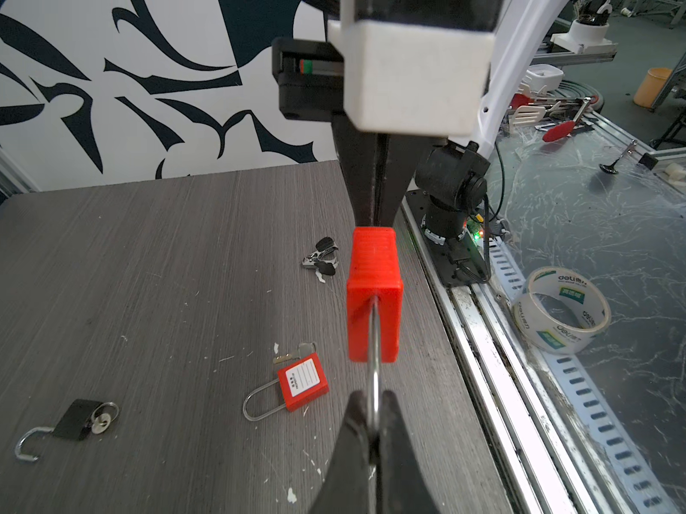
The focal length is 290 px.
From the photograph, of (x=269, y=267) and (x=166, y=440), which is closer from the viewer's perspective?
(x=166, y=440)

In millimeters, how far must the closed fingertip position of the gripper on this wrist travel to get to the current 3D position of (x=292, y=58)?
136

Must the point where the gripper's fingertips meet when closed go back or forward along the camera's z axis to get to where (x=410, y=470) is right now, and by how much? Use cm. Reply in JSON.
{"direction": "back", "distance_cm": 3.1}

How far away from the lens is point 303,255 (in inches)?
17.78

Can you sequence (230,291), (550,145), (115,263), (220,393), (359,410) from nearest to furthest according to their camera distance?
(359,410)
(220,393)
(230,291)
(115,263)
(550,145)

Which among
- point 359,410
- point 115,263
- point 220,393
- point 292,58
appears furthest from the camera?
point 115,263

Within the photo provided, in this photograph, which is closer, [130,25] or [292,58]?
[292,58]

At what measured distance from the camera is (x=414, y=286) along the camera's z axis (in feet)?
1.311

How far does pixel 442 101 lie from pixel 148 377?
1.350 feet

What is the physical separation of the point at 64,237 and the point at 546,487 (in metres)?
0.726

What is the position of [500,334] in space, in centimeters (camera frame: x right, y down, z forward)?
(19.6, 9.0, 34.3)

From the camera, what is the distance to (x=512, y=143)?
1.959 ft

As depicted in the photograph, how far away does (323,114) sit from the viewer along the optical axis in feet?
0.433

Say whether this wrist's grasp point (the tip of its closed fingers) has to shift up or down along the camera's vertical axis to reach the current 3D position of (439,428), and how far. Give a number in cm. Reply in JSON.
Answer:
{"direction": "down", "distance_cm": 11.7}

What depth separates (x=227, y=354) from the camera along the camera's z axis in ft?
1.192

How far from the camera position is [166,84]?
54.8 cm

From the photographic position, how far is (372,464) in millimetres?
72

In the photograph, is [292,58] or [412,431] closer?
[292,58]

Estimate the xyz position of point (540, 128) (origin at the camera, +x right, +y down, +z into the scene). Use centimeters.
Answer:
(47.0, -28.7, 62.9)

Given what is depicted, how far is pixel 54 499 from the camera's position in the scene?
294 millimetres

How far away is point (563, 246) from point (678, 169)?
0.337 metres

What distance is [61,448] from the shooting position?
1.048 feet

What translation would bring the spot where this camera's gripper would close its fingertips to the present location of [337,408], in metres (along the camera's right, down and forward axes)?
(-0.013, 0.103, 0.219)

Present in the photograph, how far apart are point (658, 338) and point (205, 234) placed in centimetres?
64.7

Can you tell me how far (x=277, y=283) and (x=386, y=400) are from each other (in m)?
0.350

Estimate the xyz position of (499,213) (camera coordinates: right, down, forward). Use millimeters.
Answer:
(271, -71, 468)

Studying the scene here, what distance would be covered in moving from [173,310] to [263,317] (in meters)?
0.123
